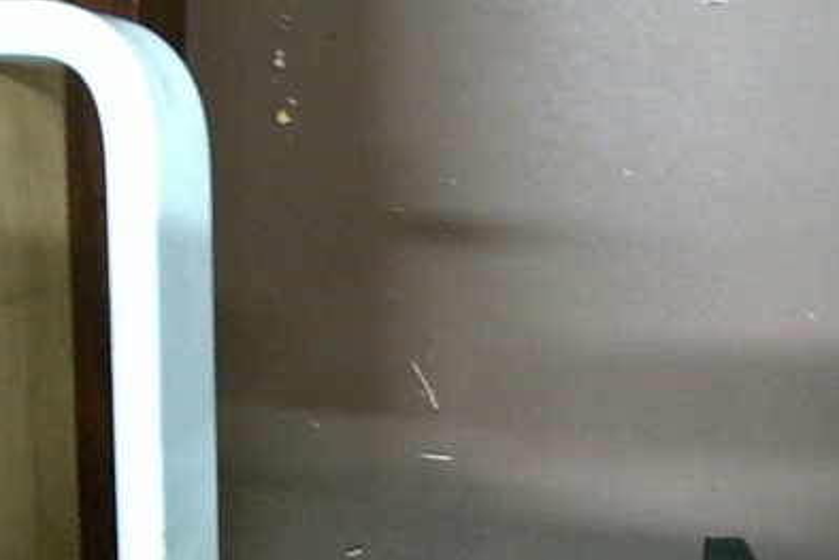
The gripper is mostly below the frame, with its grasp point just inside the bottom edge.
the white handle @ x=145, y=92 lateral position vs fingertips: left 38 mm
